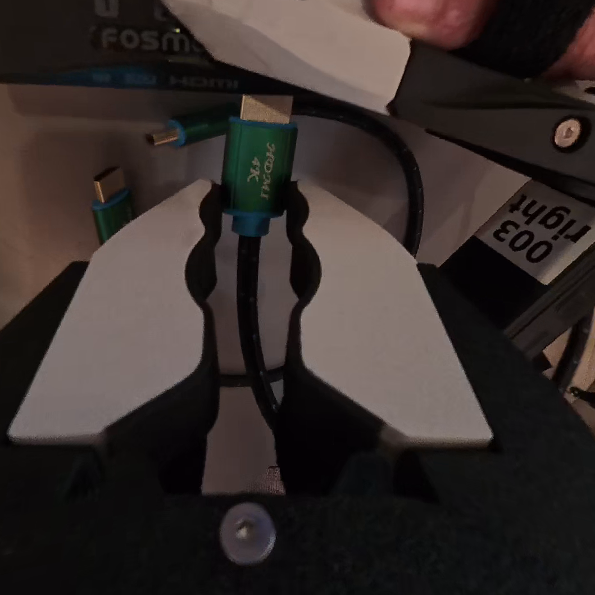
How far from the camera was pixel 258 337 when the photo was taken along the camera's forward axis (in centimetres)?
15.0

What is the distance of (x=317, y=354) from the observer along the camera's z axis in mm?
77

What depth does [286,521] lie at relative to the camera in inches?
2.18

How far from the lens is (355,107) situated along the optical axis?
19.5 centimetres

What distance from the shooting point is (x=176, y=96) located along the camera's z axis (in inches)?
6.28

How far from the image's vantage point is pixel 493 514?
6.2 cm

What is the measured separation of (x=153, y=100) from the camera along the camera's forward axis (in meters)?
0.157

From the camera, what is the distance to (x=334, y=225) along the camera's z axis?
0.105m

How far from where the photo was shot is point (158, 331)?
7.8 centimetres
